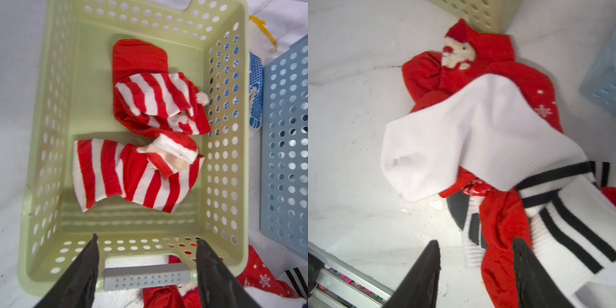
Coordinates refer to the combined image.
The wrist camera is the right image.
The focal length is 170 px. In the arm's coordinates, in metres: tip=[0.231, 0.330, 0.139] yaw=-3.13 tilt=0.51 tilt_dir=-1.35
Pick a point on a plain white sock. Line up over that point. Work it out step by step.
Plain white sock: at (471, 133)
Spot straight below the gripper: (485, 206)
Offset right in the image ≈ -0.012 m
Offset up in the image ≈ 0.067 m
Image right, in the arm's axes = (cos(yaw), sin(yaw)) = (cos(-3.13), sin(-3.13)) = (-1.000, -0.012)
Image up, in the arm's axes = (-sin(yaw), cos(yaw)) = (0.012, -1.000)
Move = offset right · image right + offset up · image up = -0.012 · (-1.000, -0.012) + 0.067 · (0.012, -1.000) = (0.013, -0.067) m
New position = tip + move = (0.231, 0.330) + (0.013, -0.067) = (0.244, 0.263) m
Length of the move = √(0.013² + (-0.067)²) = 0.068 m
Lined up before moving (within 0.02 m)? 0.068 ≥ 0.02, so no
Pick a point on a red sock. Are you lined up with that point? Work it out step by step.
Red sock: at (498, 221)
Spot straight below the gripper: (485, 206)
Offset right in the image ≈ 0.013 m
Offset up in the image ≈ -0.013 m
Image right, in the arm's axes = (cos(yaw), sin(yaw)) = (cos(-3.13), sin(-3.13)) = (-1.000, -0.012)
Image up, in the arm's axes = (-sin(yaw), cos(yaw)) = (0.012, -1.000)
Move = offset right · image right + offset up · image up = 0.013 · (-1.000, -0.012) + (-0.013) · (0.012, -1.000) = (-0.013, 0.013) m
New position = tip + move = (0.231, 0.330) + (-0.013, 0.013) = (0.218, 0.343) m
Length of the move = √((-0.013)² + 0.013²) = 0.018 m
Lined up (within 0.02 m)? 0.018 < 0.02, so yes
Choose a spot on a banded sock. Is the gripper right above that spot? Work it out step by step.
Banded sock: at (577, 229)
Spot straight below the gripper: (485, 206)
Offset right in the image ≈ 0.081 m
Offset up in the image ≈ -0.011 m
Image right, in the arm's axes = (cos(yaw), sin(yaw)) = (cos(-3.13), sin(-3.13)) = (-1.000, -0.012)
Image up, in the arm's axes = (-sin(yaw), cos(yaw)) = (0.012, -1.000)
Move = offset right · image right + offset up · image up = 0.081 · (-1.000, -0.012) + (-0.011) · (0.012, -1.000) = (-0.081, 0.010) m
New position = tip + move = (0.231, 0.330) + (-0.081, 0.010) = (0.150, 0.340) m
Length of the move = √((-0.081)² + 0.010²) = 0.082 m
Lined up (within 0.02 m)? 0.082 ≥ 0.02, so no
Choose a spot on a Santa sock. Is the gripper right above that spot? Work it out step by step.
Santa sock: at (458, 53)
Spot straight below the gripper: (485, 206)
Offset right in the image ≈ -0.032 m
Offset up in the image ≈ 0.156 m
Image right, in the arm's axes = (cos(yaw), sin(yaw)) = (cos(-3.13), sin(-3.13)) = (-1.000, -0.012)
Image up, in the arm's axes = (-sin(yaw), cos(yaw)) = (0.012, -1.000)
Move = offset right · image right + offset up · image up = -0.032 · (-1.000, -0.012) + 0.156 · (0.012, -1.000) = (0.034, -0.156) m
New position = tip + move = (0.231, 0.330) + (0.034, -0.156) = (0.265, 0.174) m
Length of the move = √(0.034² + (-0.156)²) = 0.160 m
Lined up (within 0.02 m)? 0.160 ≥ 0.02, so no
